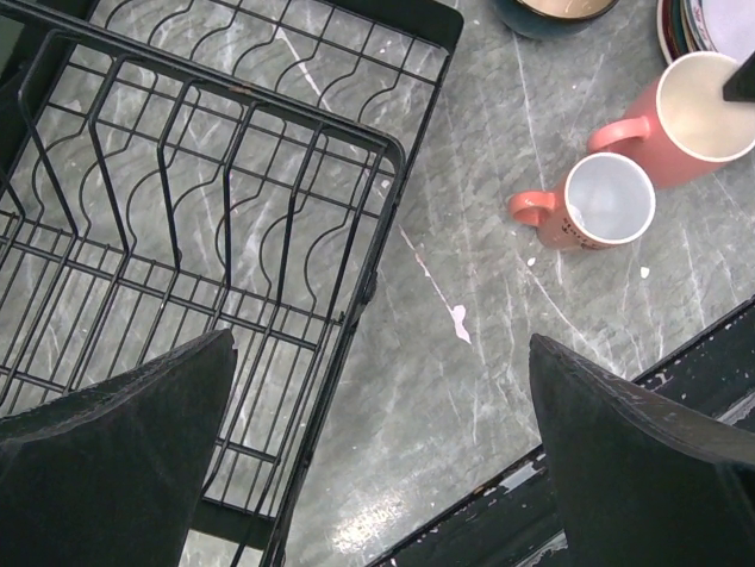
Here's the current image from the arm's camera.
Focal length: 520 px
[request] Starting from the centre of the picture, which direction leads away from the small bowl located at (x=554, y=24), left or right?
[reply] left
[request] In an upside-down mirrored copy of this picture, flipped only top to bottom, which half holds the part of the small bowl located at (x=554, y=24): right or left?
[reply] right
